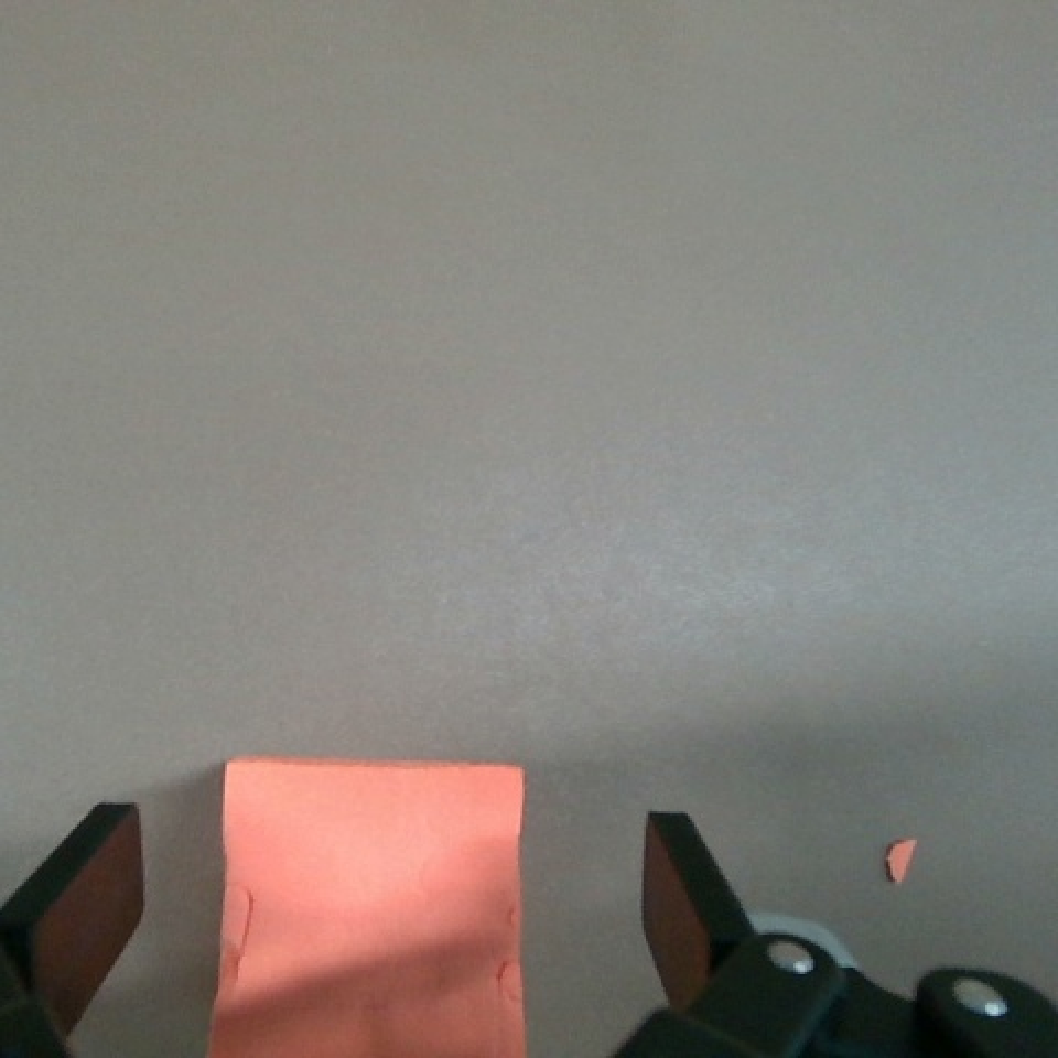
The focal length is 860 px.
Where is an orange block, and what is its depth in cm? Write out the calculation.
Location: (369, 924)
Endpoints: (225, 908), (519, 908)
Apparent size = 519 − 225 = 294 px
True size ≈ 5.5 cm
Depth = focal length × true size / apparent size = 860 × 5.5 / 294 = 16.1 cm
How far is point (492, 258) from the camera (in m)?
0.257
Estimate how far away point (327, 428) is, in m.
0.235
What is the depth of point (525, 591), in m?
0.236
